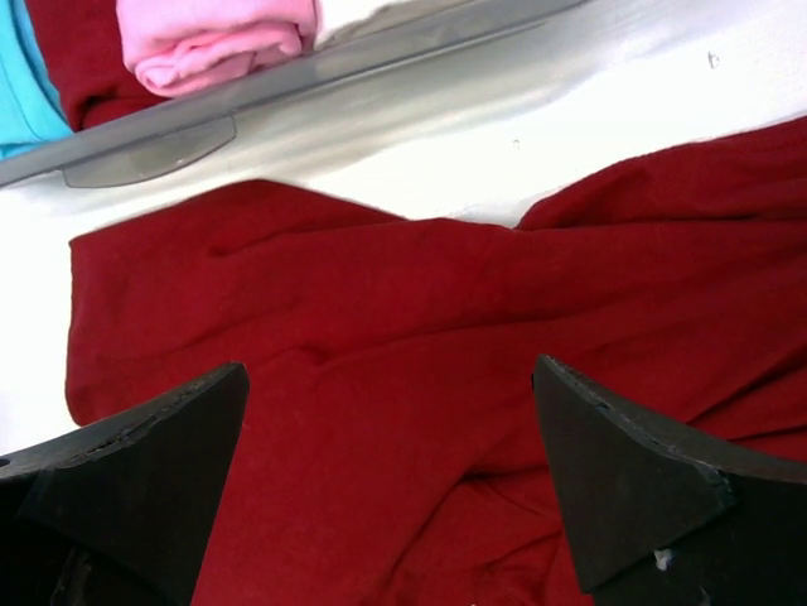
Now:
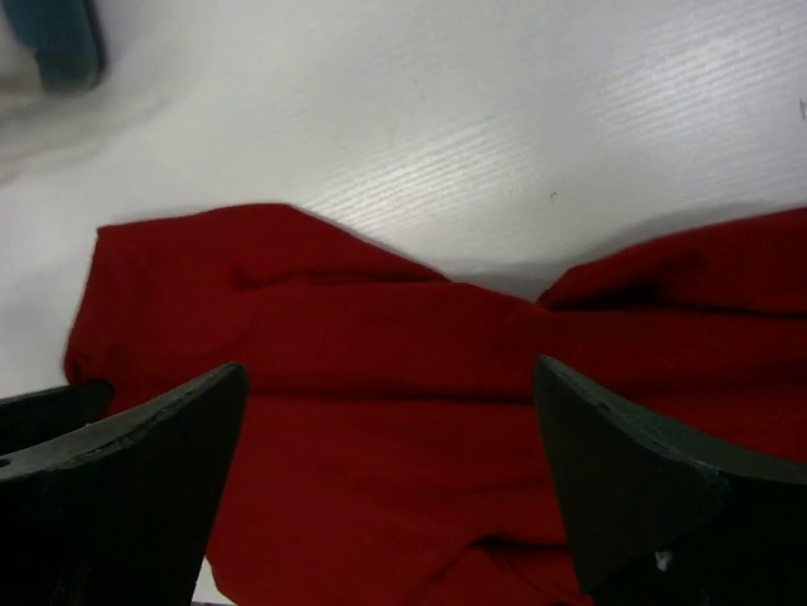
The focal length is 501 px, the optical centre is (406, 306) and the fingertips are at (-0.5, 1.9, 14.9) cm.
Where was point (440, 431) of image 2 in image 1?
[425, 365]
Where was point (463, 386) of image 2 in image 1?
[446, 316]
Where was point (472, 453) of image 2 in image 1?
[457, 384]
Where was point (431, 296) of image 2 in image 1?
[409, 233]
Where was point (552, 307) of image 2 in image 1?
[529, 227]
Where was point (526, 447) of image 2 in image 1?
[508, 370]
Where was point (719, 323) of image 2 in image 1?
[669, 228]
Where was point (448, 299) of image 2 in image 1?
[429, 234]
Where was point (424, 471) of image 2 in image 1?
[410, 411]
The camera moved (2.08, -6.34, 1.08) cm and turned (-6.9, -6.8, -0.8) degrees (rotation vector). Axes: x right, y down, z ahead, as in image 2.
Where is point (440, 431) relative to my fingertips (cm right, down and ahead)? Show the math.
Same point in image 1: (425, 365)
Lens distortion: small
Without the rotation = (425, 365) rotated by (6.9, 6.8, 0.8) degrees = (484, 305)
Parallax in y = 305 - 431 = -126 px
Pixels from centre = 305 - 306 = -1 px
Depth = (focal length * move down - pixels from centre * move ahead) / parallax = (501 * (-6.34) - (-1) * 1.08) / (-126) = (-3176.34 - (-1.08)) / (-126) = -3175.26 / (-126) = 25.2 cm
Right of the camera = (x - centre x) * depth / focal length = (440 - 406) * 25.2 / 501 = 1.7 cm
Down from the camera = (y - centre y) * depth / focal length = (431 - 306) * 25.2 / 501 = 6.3 cm
Offset = (right, down, depth) - fingertips = (1.7, 6.3, 25.2) - (-0.5, 1.9, 14.9) = (2.2, 4.4, 10.3) cm
Would closing now pinch that exact spot? no
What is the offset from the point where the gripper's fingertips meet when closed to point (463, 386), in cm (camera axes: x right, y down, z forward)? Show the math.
Same point in image 1: (446, 316)
Lens distortion: small
Without the rotation = (446, 316) rotated by (6.9, 6.8, 0.8) degrees = (507, 256)
Parallax in y = 256 - 386 = -130 px
Pixels from centre = 256 - 306 = -50 px
Depth = (focal length * move down - pixels from centre * move ahead) / parallax = (501 * (-6.34) - (-50) * 1.08) / (-130) = (-3176.34 - (-54)) / (-130) = -3122.34 / (-130) = 24.0 cm
Right of the camera = (x - centre x) * depth / focal length = (463 - 406) * 24.0 / 501 = 2.7 cm
Down from the camera = (y - centre y) * depth / focal length = (386 - 306) * 24.0 / 501 = 3.8 cm
Offset = (right, down, depth) - fingertips = (2.7, 3.8, 24.0) - (-0.5, 1.9, 14.9) = (3.2, 1.9, 9.1) cm
Would closing now pinch that exact spot? no
